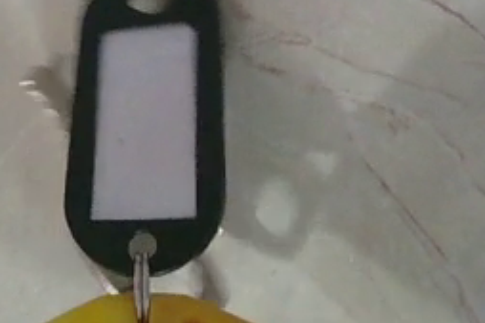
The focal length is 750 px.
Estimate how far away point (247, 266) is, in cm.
12.0
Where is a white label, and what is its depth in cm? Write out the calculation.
Position in the image: (147, 65)
Edge pixels: (98, 122), (195, 122)
Apparent span = 195 - 98 = 97 px
Actual span ≈ 1.4 cm
Distance from the camera = focal length · actual span / apparent span = 750 · 1.4 / 97 = 10.8 cm
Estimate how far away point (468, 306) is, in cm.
10.3
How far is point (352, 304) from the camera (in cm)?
11.2
